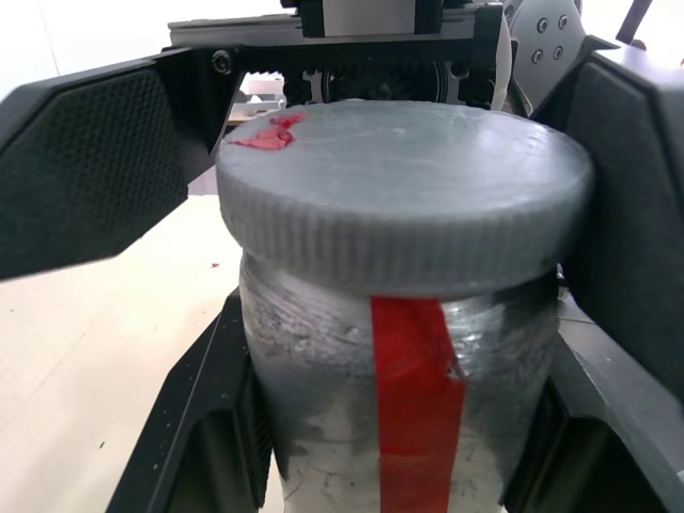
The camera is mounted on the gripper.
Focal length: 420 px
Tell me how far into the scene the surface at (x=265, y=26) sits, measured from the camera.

about 9.9 centimetres

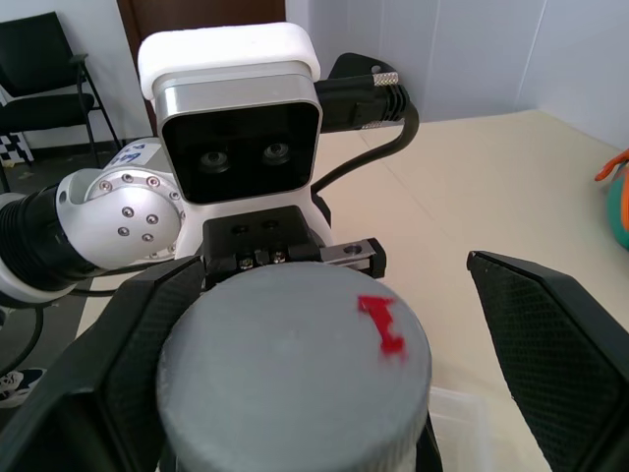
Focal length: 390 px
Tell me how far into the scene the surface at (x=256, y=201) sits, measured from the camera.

about 13.8 centimetres

